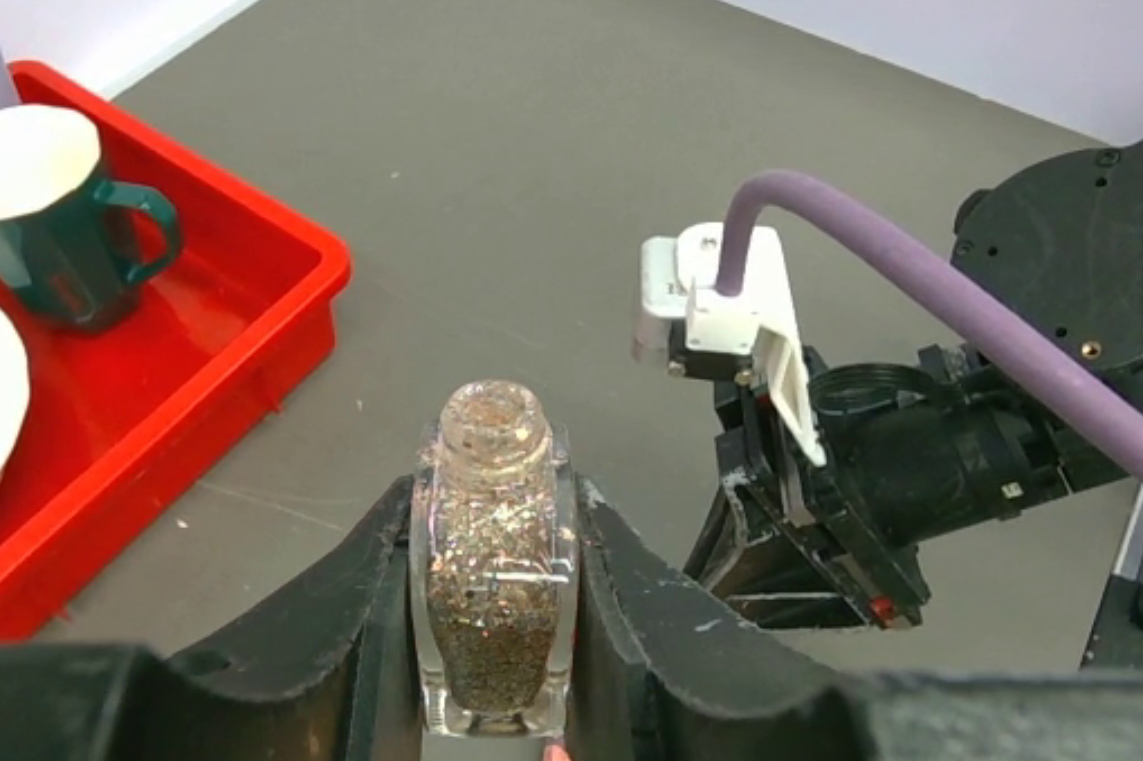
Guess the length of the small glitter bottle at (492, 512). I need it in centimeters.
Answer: 4.5
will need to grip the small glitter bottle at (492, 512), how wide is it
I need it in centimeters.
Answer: 2.0
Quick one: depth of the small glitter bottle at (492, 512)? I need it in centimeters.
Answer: 10.4
